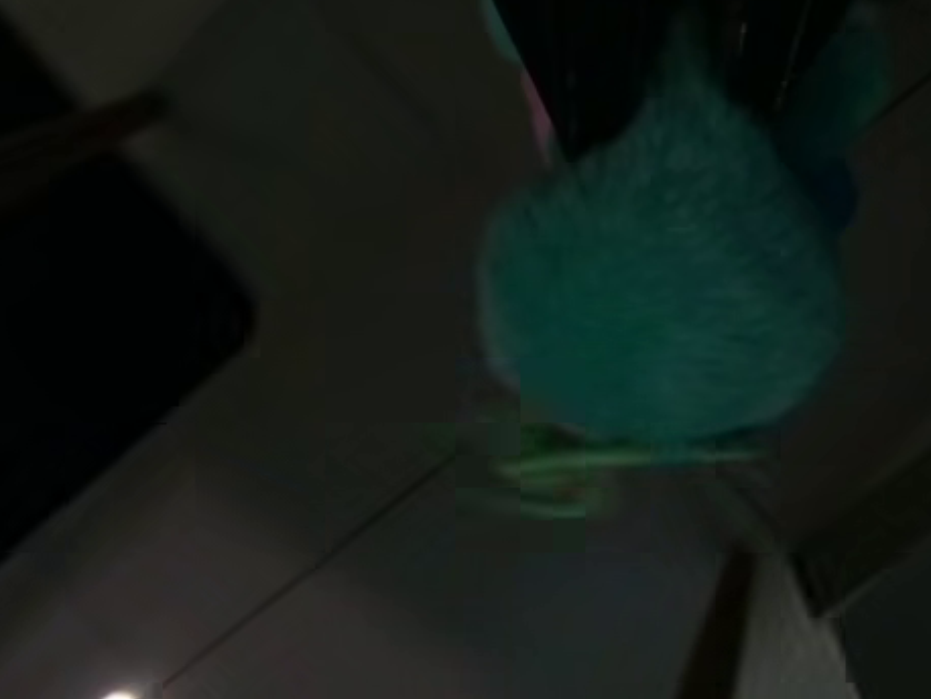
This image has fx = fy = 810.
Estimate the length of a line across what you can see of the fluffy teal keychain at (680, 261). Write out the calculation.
Real size ≈ 4.5 cm
Edge pixels: (490, 226), (842, 291)
Size in pixels = √((842 − 490)² + (291 − 226)²) = 358 px
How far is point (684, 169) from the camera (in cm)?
8.4
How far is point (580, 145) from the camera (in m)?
0.09
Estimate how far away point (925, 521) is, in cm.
63.2
